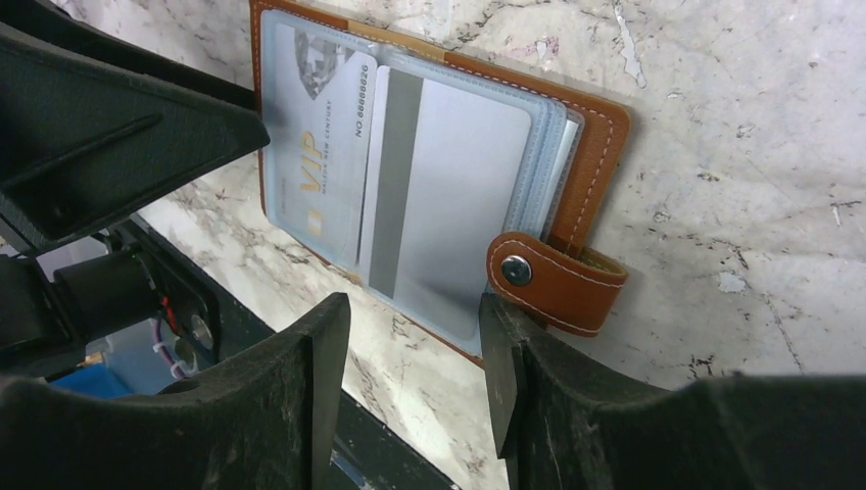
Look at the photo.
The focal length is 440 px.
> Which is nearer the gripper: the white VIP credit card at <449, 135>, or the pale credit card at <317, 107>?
white VIP credit card
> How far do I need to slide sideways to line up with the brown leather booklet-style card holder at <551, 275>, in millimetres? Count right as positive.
+39
